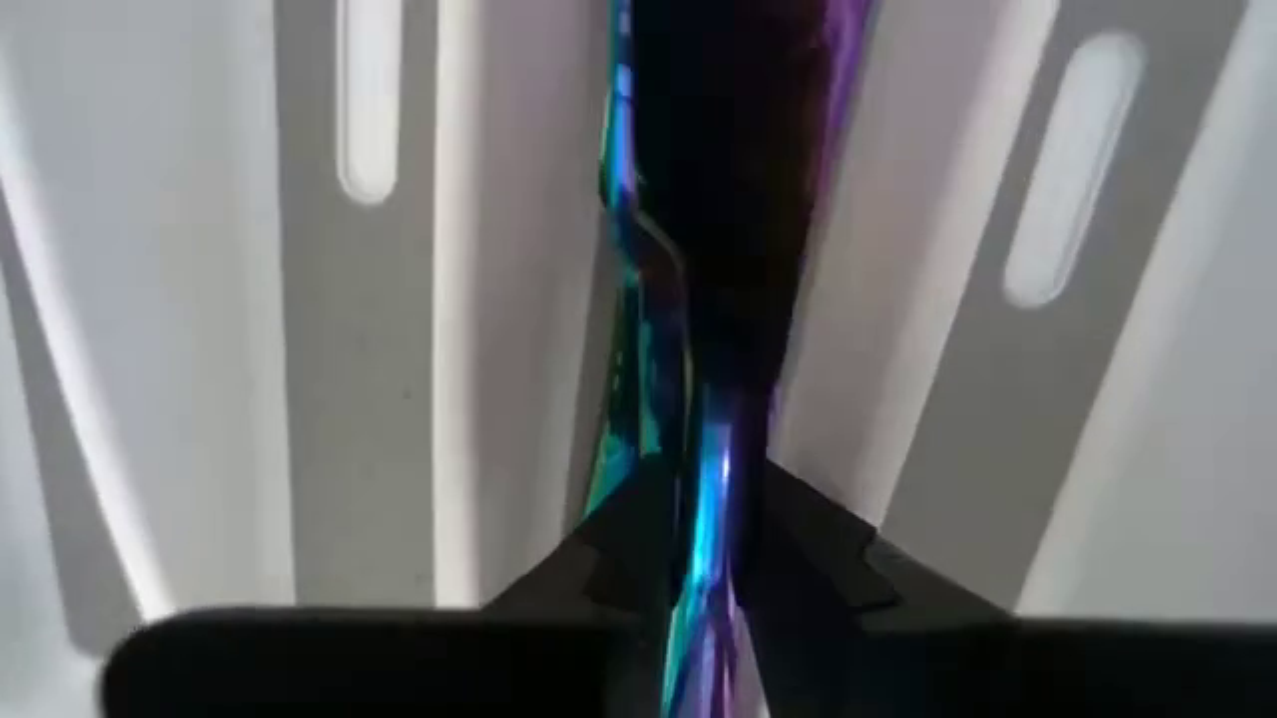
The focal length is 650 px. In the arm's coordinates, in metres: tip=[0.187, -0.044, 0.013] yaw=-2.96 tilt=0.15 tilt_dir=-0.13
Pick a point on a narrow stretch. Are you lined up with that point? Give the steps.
Narrow stretch: pixel (703, 489)
Going straight down, the gripper lands at: (705, 470)
Offset right in the picture ≈ 0.001 m
Offset up in the picture ≈ 0.004 m
Picture right, in the arm's axes = (cos(yaw), sin(yaw)) = (cos(-2.96), sin(-2.96)) = (-0.984, -0.181)
Picture up, in the arm's axes = (-sin(yaw), cos(yaw)) = (0.181, -0.984)
Move = offset right × picture right + offset up × picture up = 0.001 × (-0.984, -0.181) + 0.004 × (0.181, -0.984) = (0.000, -0.004) m
New position = tip + move = (0.187, -0.044) + (0.000, -0.004) = (0.187, -0.048) m
Length of the move = √(0.000² + (-0.004)²) = 0.004 m
Lined up (within 0.02 m)? 0.004 < 0.02, so yes
